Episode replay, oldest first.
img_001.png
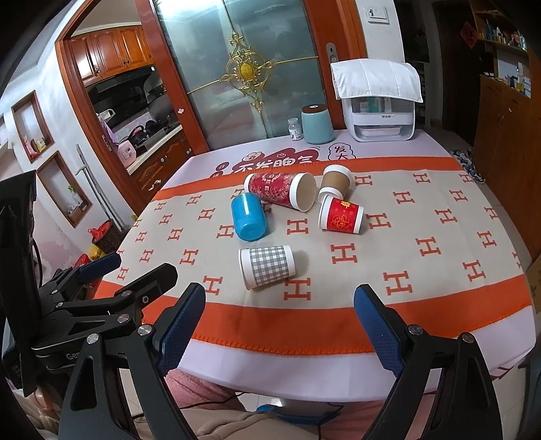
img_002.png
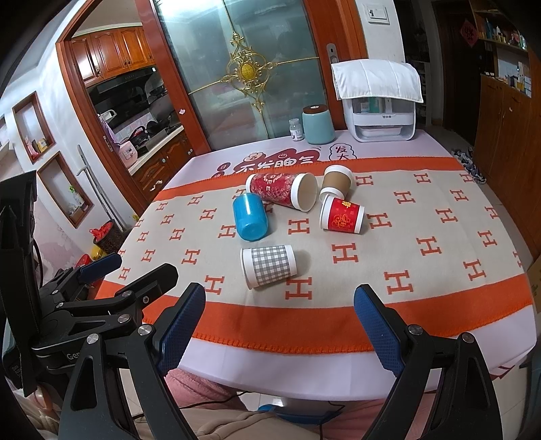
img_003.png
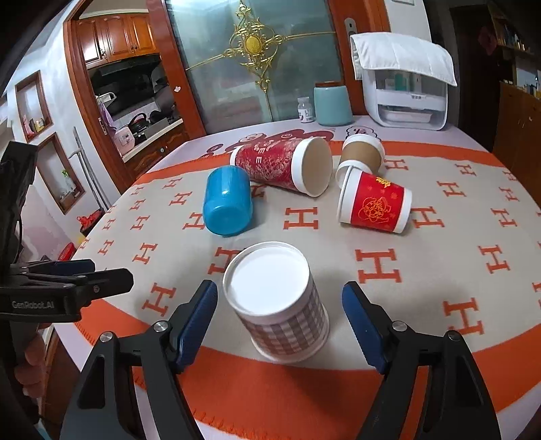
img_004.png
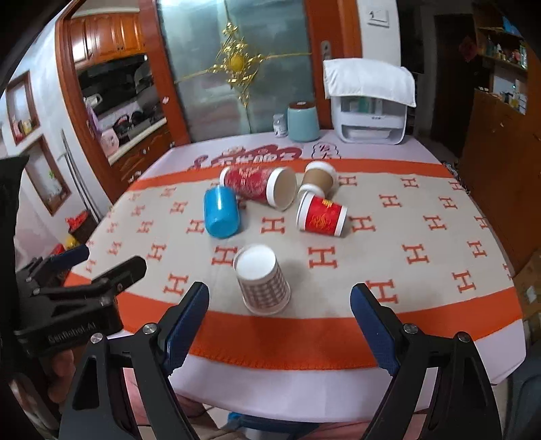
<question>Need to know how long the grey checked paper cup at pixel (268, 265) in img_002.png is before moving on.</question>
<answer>8.7 cm.</answer>
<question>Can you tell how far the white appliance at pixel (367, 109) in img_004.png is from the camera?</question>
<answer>56.1 cm.</answer>
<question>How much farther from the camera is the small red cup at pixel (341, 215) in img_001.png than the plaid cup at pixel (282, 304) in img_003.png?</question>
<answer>26.3 cm.</answer>
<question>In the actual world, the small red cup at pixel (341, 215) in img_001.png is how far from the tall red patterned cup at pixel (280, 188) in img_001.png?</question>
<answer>14.9 cm.</answer>
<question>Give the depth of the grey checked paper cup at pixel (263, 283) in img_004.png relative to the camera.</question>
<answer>24.1 cm.</answer>
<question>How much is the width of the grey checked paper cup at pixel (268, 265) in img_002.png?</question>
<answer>6.2 cm.</answer>
